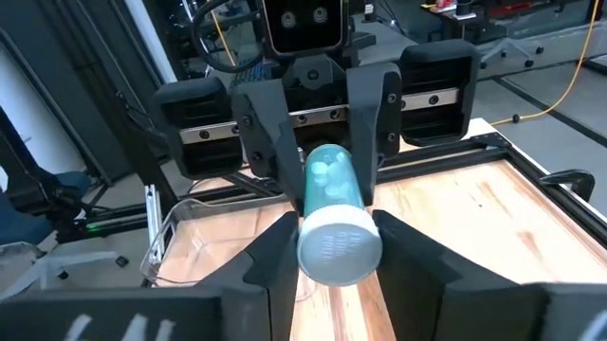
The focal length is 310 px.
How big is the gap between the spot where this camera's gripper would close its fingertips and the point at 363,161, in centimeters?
3.9

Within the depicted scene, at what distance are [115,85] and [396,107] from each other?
1.749ft

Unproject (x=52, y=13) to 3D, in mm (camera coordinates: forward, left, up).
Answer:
(448, 380, 231)

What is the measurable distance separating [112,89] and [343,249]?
574mm

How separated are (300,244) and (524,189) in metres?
0.623

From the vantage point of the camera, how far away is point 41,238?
1388 mm

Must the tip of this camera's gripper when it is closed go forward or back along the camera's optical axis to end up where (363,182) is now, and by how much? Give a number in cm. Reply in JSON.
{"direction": "forward", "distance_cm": 2.4}

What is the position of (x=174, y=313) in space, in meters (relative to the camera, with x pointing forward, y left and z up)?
(0.035, 0.016, -0.016)

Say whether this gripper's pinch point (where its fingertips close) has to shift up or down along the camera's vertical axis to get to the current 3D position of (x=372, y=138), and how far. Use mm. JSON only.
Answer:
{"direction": "up", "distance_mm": 33}

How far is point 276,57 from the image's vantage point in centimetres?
19.0

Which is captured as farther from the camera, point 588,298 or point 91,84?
point 91,84

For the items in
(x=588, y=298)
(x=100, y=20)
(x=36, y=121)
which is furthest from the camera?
(x=100, y=20)

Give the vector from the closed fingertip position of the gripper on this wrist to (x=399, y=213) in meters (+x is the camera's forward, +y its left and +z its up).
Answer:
(0.473, -0.160, -0.064)

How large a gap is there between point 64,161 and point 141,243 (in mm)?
1179

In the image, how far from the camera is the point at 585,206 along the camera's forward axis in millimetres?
492

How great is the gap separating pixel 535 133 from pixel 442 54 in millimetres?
2481

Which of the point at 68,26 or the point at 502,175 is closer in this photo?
the point at 68,26

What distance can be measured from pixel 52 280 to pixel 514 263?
7.184 feet

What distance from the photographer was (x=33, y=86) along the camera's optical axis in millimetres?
2291

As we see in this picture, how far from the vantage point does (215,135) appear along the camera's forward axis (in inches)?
7.33

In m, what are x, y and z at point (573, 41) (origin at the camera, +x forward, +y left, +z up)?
(3.264, -2.824, 1.384)

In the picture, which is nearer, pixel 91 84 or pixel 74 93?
pixel 91 84

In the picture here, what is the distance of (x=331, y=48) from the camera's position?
0.192 m

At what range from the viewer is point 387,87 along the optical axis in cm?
16.7

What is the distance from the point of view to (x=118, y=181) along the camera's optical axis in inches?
105.36

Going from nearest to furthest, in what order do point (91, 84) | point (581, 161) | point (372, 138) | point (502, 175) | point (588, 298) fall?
1. point (588, 298)
2. point (372, 138)
3. point (91, 84)
4. point (502, 175)
5. point (581, 161)

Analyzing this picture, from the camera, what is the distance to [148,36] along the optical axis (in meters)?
3.042
